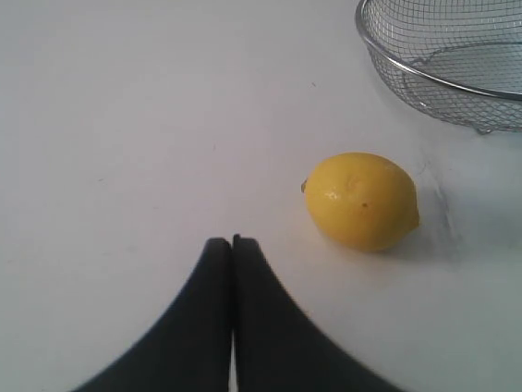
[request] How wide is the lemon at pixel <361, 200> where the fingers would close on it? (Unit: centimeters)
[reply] 5.8 cm
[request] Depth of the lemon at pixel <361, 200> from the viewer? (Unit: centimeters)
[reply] 23.6 cm
